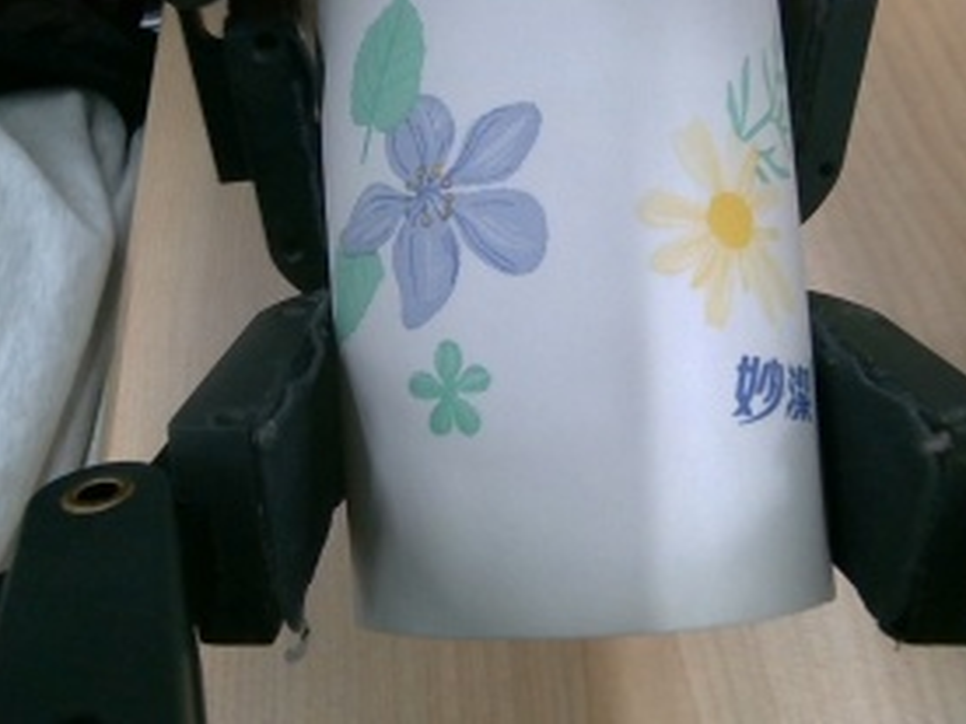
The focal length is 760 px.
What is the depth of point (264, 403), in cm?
6.5
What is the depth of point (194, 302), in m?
0.22
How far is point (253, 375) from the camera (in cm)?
7.1
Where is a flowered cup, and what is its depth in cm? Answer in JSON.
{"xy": [575, 323], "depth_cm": 6.7}
